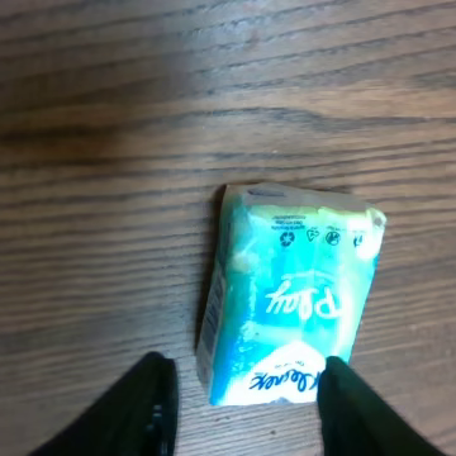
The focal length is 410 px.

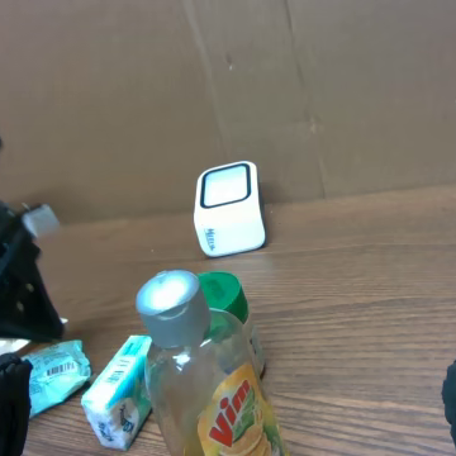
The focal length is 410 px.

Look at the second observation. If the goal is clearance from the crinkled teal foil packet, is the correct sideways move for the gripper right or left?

Right.

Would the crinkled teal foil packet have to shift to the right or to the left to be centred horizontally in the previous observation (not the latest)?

Left.

